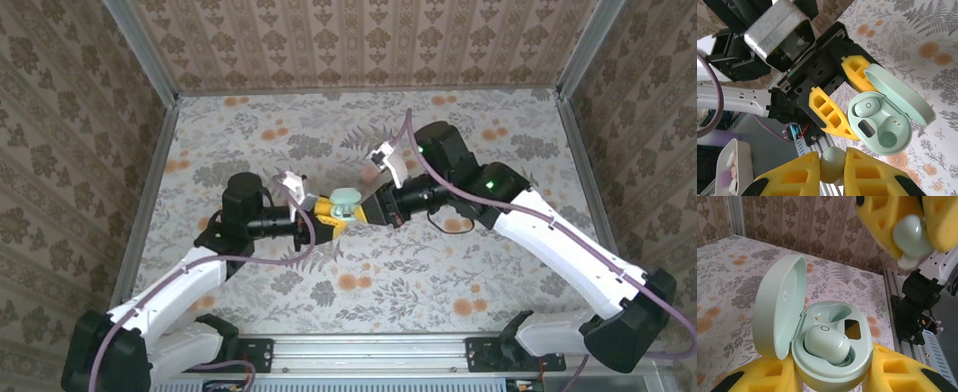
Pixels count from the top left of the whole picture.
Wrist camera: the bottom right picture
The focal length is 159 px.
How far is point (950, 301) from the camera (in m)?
0.638
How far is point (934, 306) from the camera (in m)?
0.583
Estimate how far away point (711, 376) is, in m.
0.262
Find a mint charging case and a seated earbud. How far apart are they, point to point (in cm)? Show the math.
Mint charging case: pixel (825, 373), depth ≈ 6.2 cm
Seated earbud: pixel (825, 343), depth ≈ 6.8 cm
Difference in the image plane ≈ 1.0 cm
Depth difference = 6.8 - 6.2 = 0.6 cm
Distance = sqrt(difference in the image plane^2 + depth difference^2) = sqrt(1.0^2 + 0.6^2) = 1.2 cm
